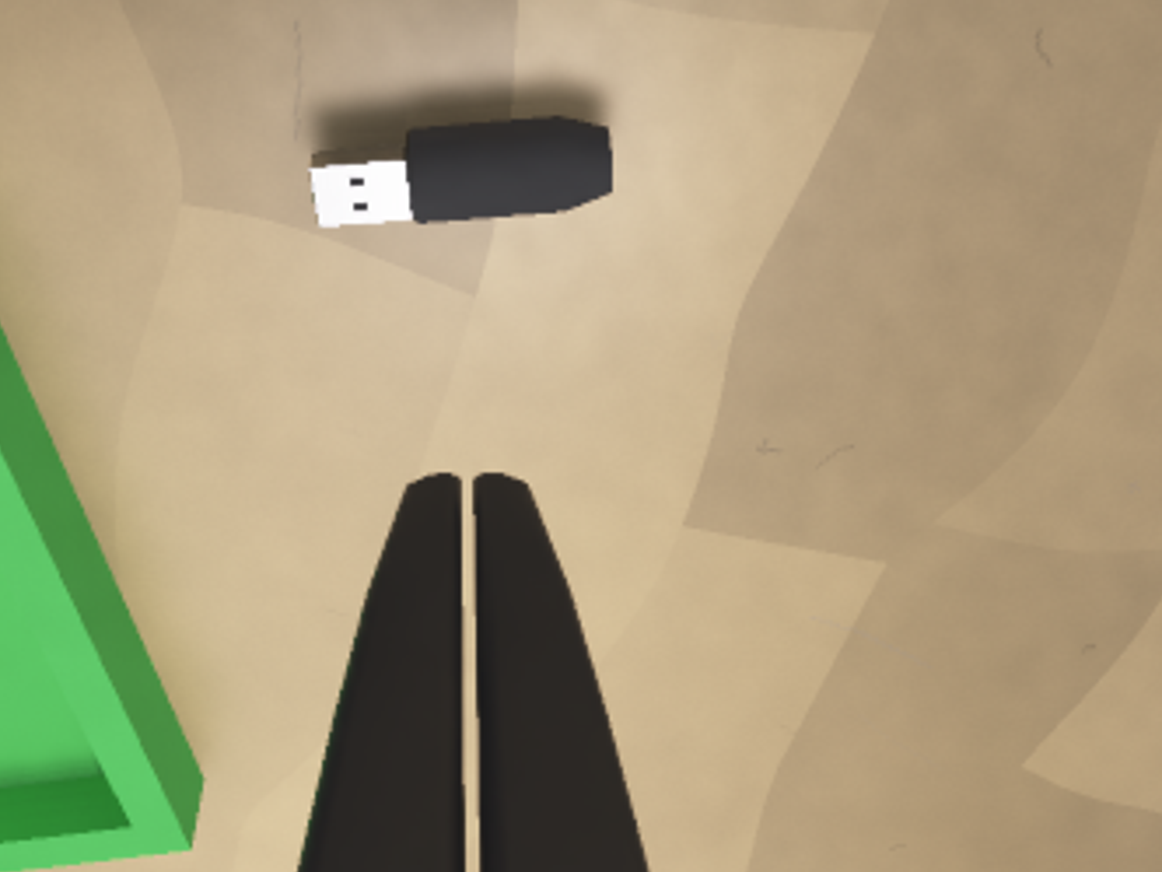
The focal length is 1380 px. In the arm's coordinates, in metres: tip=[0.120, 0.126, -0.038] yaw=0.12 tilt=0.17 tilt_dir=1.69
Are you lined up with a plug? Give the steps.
Plug: at (467, 173)
Going straight down, the gripper lands at: (463, 196)
Error right in the image ≈ 0.000 m
Error up in the image ≈ 0.008 m
Image right, in the arm's axes = (cos(yaw), sin(yaw)) = (cos(0.12), sin(0.12)) = (0.993, 0.120)
Image up, in the arm's axes = (-sin(yaw), cos(yaw)) = (-0.120, 0.993)
Move = error right × image right + error up × image up = 0.000 × (0.993, 0.120) + 0.008 × (-0.120, 0.993) = (-0.001, 0.008) m
Target = tip + move = (0.120, 0.126) + (-0.001, 0.008) = (0.119, 0.134) m
Distance to move = √((-0.001)² + 0.008²) = 0.008 m
Lined up (within 0.02 m)? 0.008 < 0.02, so yes
